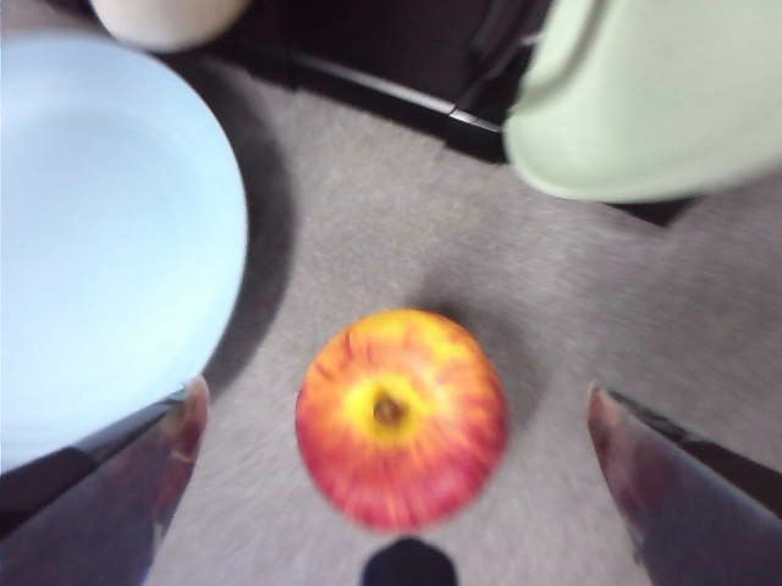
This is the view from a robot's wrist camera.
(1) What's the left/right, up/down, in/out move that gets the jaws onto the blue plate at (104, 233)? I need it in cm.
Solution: 13.1 to the left / 0.8 up / 12.3 forward
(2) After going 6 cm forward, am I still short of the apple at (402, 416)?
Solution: No.
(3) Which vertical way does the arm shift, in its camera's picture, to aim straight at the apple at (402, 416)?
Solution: down
